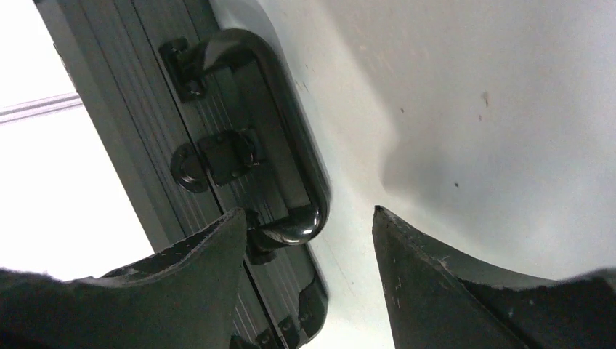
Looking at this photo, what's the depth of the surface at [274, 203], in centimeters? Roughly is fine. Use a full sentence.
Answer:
From where the picture was taken, the surface at [274, 203] is about 21 cm away.
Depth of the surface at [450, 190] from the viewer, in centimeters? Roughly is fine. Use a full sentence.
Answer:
The surface at [450, 190] is at a depth of 12 cm.
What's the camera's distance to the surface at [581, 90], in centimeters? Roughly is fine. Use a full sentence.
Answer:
The estimated depth of the surface at [581, 90] from the camera is 8 cm.
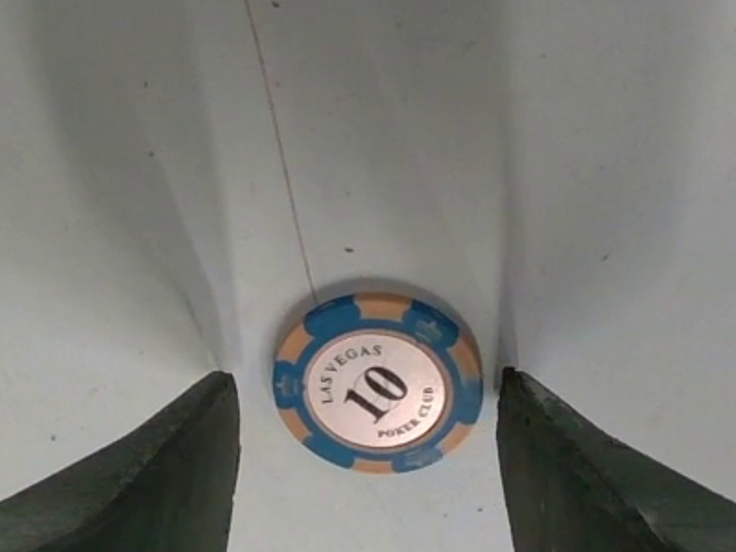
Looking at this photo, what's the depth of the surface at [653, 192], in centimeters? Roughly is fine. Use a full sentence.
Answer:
From where the picture was taken, the surface at [653, 192] is about 13 cm away.
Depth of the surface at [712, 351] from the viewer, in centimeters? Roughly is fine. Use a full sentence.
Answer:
The surface at [712, 351] is at a depth of 14 cm.
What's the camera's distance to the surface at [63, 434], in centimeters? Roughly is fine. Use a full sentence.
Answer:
The estimated depth of the surface at [63, 434] from the camera is 17 cm.
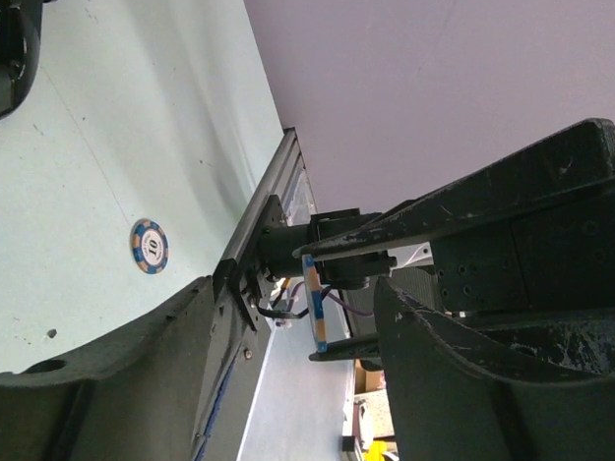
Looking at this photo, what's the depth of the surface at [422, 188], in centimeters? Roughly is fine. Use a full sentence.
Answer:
From where the picture was taken, the surface at [422, 188] is about 79 cm away.
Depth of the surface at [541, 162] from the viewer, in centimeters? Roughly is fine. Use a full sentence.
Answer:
The surface at [541, 162] is at a depth of 15 cm.
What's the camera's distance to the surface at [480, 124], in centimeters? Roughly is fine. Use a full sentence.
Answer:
The estimated depth of the surface at [480, 124] from the camera is 70 cm.
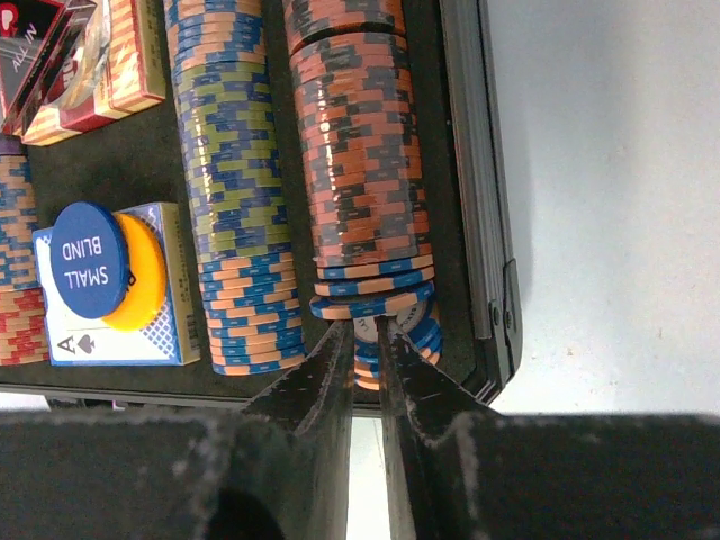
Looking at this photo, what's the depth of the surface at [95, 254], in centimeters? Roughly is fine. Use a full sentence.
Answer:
From where the picture was taken, the surface at [95, 254] is about 20 cm away.
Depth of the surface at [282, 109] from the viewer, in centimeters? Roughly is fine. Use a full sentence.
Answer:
The surface at [282, 109] is at a depth of 17 cm.
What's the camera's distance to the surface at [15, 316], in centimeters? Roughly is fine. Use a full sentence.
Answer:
The estimated depth of the surface at [15, 316] from the camera is 24 cm.
